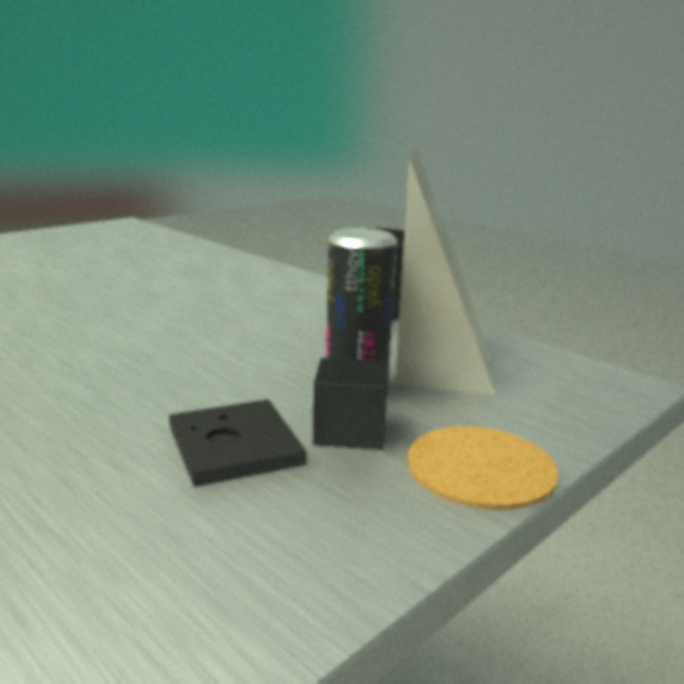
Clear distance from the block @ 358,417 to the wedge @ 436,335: 0.066 m
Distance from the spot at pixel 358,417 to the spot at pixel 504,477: 0.106 m
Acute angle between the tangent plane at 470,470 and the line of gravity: 90 deg
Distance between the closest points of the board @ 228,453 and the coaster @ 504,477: 0.069 m
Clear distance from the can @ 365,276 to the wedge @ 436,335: 0.010 m
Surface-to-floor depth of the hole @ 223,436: 0.005 m
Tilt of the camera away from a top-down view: 69 deg
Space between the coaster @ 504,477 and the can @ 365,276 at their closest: 0.066 m
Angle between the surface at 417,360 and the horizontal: 90 deg
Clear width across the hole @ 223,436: 0.024 m
